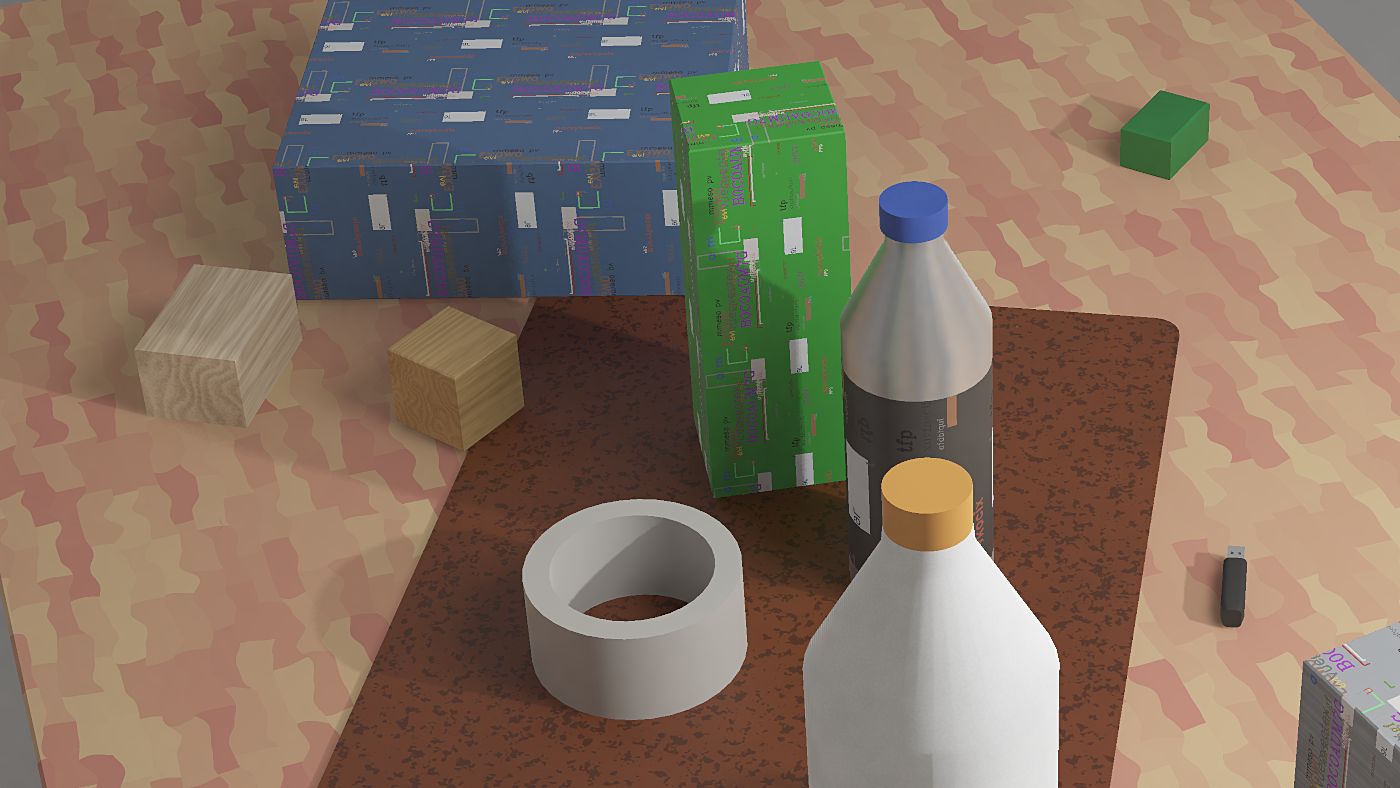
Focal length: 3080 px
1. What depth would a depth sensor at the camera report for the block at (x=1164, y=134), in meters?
Its depth is about 1.72 meters.
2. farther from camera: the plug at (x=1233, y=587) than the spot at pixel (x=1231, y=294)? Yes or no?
no
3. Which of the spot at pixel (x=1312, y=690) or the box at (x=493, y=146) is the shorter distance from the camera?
The spot at pixel (x=1312, y=690), by the look of it.
